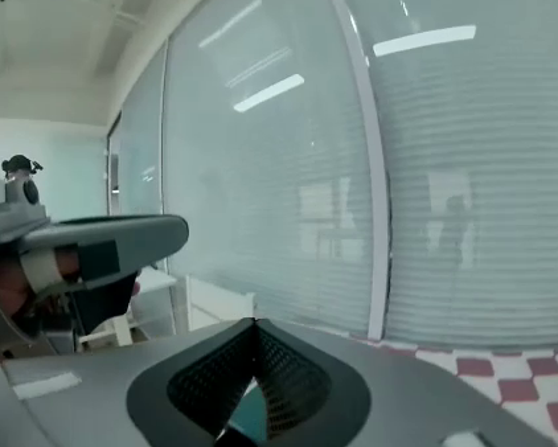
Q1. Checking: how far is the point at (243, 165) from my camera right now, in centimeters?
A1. roughly 65.9 cm

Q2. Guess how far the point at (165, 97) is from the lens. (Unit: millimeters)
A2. roughly 986 mm

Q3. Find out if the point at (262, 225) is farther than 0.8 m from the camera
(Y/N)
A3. N

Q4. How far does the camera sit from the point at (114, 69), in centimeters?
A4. roughly 197.3 cm

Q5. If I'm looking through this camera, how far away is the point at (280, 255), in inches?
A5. roughly 23.5 in

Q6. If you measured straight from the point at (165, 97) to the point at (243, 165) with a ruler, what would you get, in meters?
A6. roughly 0.868 m

